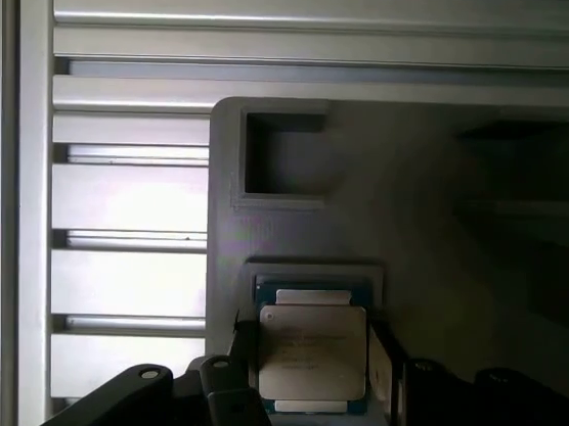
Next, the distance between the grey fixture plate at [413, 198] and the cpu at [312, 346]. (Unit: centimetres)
7.7 centimetres
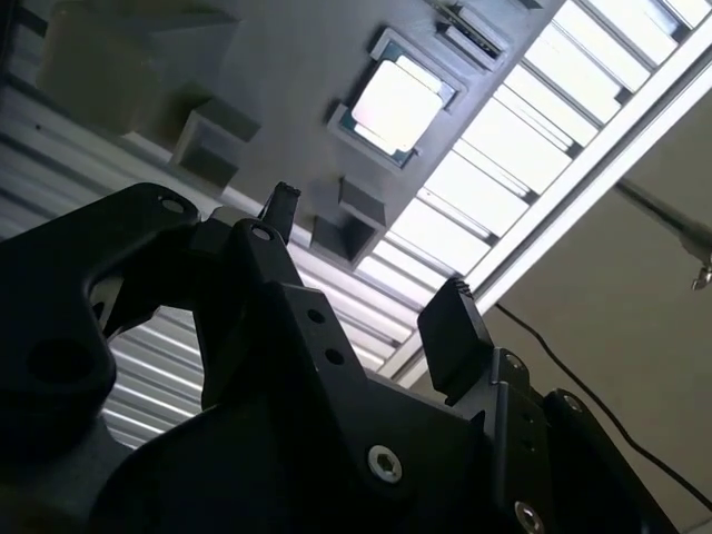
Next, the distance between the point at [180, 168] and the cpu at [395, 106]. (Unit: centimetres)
12.7 centimetres
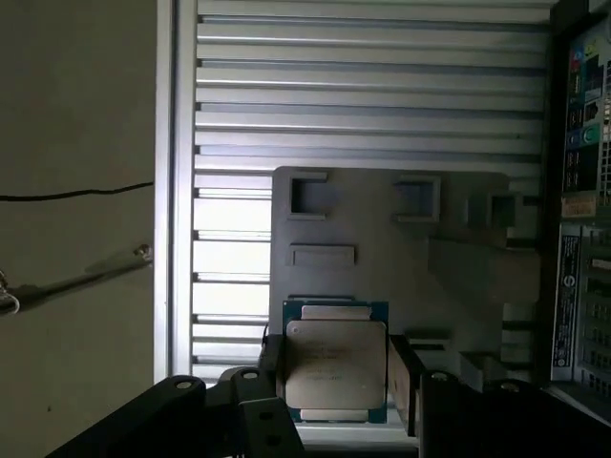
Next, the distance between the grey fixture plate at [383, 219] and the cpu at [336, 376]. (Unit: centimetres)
20.8 centimetres
